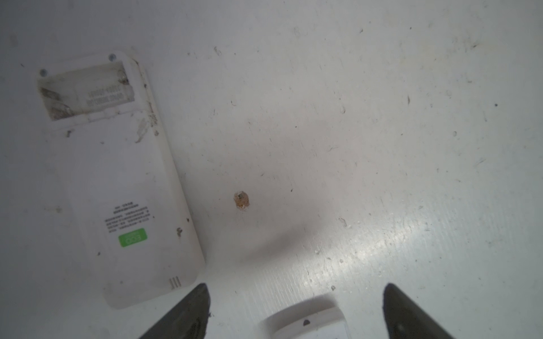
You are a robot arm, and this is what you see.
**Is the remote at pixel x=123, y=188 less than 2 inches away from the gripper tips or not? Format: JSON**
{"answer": false}

